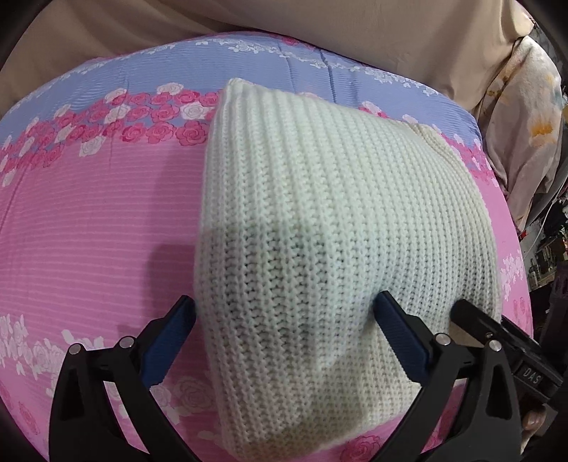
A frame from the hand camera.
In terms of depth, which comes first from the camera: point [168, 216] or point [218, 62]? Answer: Point [168, 216]
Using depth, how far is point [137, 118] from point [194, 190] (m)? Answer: ~0.127 m
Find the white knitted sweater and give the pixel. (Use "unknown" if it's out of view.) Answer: [341, 249]
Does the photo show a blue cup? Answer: No
